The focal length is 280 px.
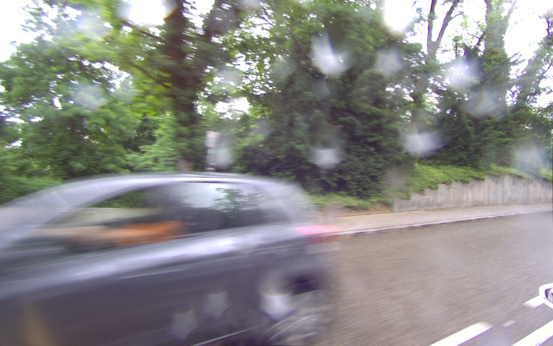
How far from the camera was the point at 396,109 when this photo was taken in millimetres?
11345

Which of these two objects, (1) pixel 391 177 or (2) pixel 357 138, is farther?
(1) pixel 391 177

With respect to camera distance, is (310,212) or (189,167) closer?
(310,212)

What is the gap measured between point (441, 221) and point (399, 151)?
3.33 m

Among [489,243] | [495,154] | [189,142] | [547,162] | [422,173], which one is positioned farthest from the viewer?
[547,162]

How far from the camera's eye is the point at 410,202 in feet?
40.3

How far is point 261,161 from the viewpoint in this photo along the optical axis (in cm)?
1177

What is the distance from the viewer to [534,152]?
728 inches

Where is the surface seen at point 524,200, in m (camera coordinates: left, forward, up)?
(-15.02, 17.32, -1.51)

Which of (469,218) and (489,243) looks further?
(469,218)

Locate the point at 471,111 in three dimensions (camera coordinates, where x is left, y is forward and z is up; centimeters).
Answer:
(-1043, 1532, 328)

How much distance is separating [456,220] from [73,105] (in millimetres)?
21852

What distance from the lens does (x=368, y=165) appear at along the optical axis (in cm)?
1153

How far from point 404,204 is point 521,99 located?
12.0m

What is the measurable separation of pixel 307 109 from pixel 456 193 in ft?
30.1

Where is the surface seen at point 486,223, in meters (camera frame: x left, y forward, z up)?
(-7.01, 9.54, -1.55)

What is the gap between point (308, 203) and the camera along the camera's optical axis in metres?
2.63

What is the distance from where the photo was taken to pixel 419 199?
1257 centimetres

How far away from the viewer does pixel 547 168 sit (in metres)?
20.9

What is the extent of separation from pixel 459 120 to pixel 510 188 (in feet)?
17.5

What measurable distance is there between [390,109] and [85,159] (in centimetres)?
2054

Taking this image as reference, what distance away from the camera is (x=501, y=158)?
1848cm

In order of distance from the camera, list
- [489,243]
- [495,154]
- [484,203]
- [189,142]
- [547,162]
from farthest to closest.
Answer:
[547,162] → [495,154] → [484,203] → [189,142] → [489,243]
